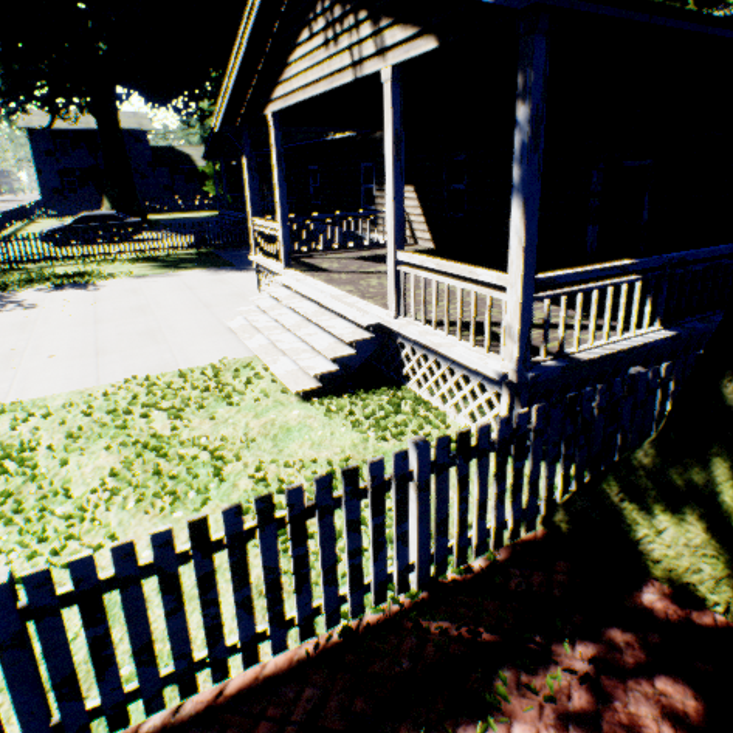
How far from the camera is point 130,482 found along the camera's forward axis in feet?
18.1

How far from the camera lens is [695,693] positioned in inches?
128

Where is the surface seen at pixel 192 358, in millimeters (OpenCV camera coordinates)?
(-3171, -179, 9163)

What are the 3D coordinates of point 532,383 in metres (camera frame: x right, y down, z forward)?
(1.87, 0.17, 5.59)

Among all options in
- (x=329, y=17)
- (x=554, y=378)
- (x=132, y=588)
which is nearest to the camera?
(x=132, y=588)

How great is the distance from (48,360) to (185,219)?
3419cm

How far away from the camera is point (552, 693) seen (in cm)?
330

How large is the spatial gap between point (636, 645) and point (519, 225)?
11.6 ft

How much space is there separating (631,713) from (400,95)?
6.58 m

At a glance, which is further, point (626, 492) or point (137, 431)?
point (137, 431)

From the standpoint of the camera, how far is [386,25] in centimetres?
596

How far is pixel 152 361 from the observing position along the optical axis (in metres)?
9.08

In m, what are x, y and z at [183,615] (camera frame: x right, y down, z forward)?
(-1.08, 1.45, 3.11)

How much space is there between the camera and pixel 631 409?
4811 mm

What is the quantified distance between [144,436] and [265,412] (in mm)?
1546

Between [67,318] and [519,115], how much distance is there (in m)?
11.6

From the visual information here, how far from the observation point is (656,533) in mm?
3930

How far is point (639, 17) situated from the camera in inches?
155

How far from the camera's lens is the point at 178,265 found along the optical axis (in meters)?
18.7

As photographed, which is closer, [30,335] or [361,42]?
[361,42]

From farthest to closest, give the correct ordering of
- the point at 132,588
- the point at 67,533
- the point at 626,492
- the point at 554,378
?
the point at 554,378
the point at 67,533
the point at 626,492
the point at 132,588

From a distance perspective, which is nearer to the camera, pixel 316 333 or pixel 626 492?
pixel 626 492

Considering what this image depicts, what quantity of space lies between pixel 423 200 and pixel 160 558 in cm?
1332
